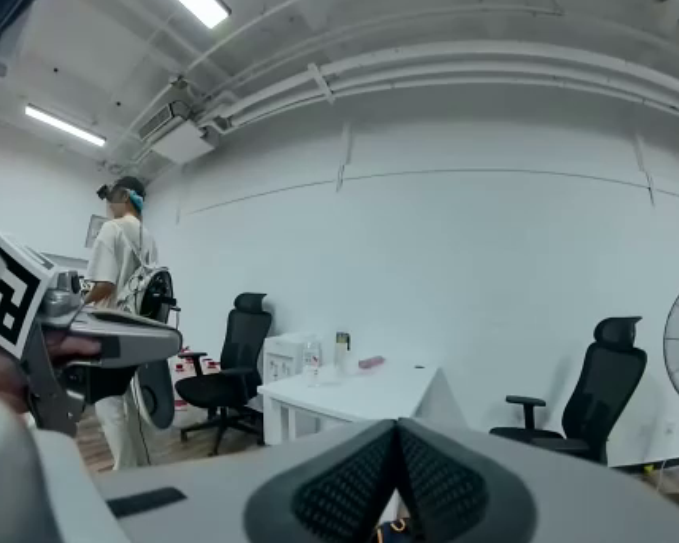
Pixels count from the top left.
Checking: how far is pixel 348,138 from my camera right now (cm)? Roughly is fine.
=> 198
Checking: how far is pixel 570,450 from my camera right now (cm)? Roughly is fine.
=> 44
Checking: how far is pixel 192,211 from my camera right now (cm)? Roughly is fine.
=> 294
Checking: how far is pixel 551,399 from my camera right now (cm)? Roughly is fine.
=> 96
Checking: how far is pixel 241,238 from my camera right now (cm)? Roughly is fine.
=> 238
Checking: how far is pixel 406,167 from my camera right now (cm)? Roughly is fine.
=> 170
